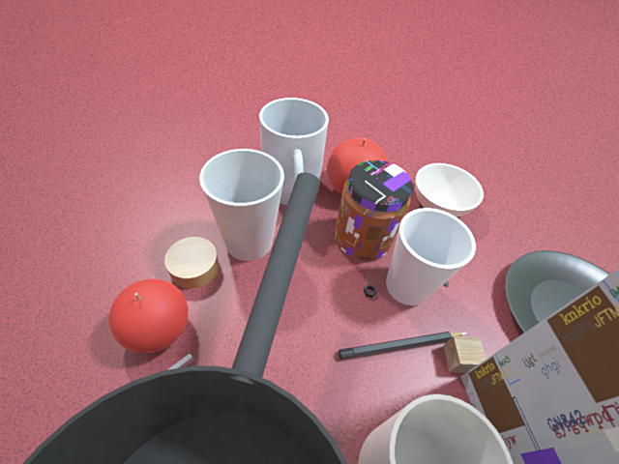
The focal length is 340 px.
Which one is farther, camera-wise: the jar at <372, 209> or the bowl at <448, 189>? The bowl
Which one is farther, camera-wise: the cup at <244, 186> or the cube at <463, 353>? The cup
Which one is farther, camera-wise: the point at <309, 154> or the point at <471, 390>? The point at <309, 154>
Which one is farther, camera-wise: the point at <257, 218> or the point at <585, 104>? The point at <585, 104>
